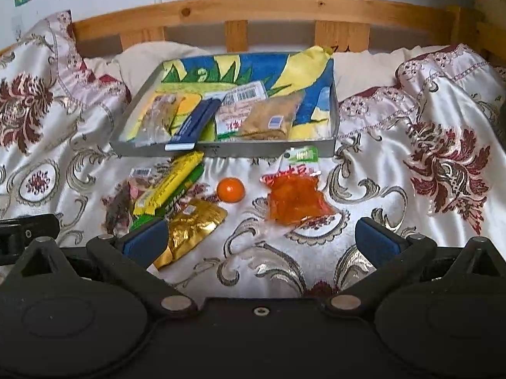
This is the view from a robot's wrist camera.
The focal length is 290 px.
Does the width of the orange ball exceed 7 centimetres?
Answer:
no
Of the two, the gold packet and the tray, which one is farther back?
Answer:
the tray
